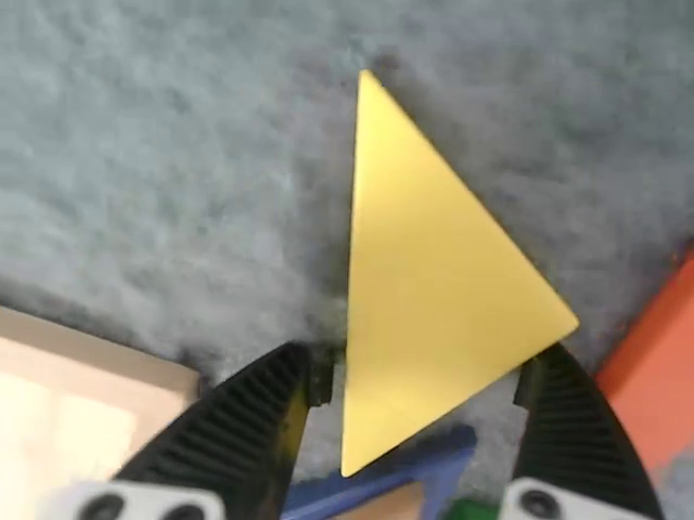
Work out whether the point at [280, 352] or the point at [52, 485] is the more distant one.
The point at [52, 485].
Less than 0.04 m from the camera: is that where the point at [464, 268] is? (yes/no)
No.
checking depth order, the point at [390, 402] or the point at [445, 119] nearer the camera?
The point at [445, 119].
